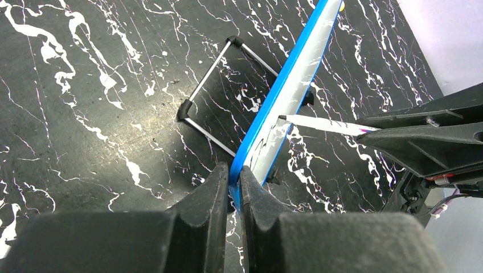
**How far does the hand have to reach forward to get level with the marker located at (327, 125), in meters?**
0.057 m

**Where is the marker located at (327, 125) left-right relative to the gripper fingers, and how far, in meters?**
right by 0.078 m

